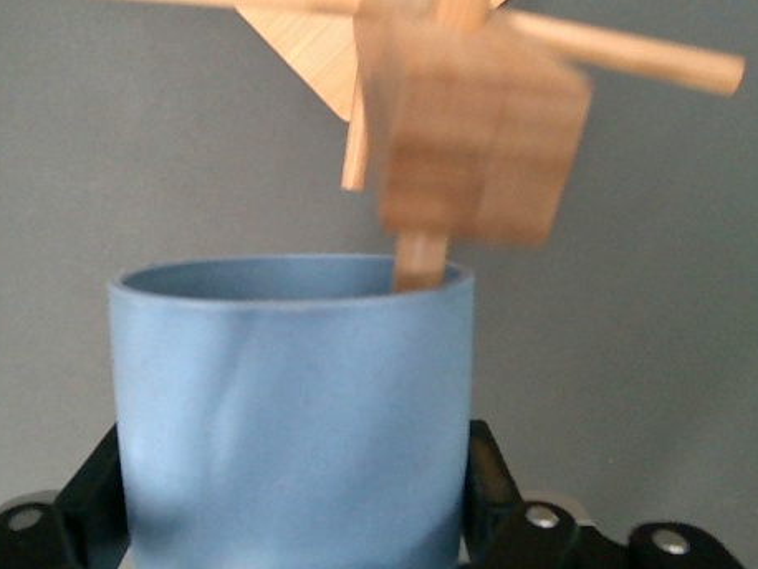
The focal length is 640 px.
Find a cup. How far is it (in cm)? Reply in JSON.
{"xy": [295, 394], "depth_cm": 9.9}
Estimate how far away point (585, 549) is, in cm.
10.6
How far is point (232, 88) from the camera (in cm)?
43.0
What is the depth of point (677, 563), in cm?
9.6
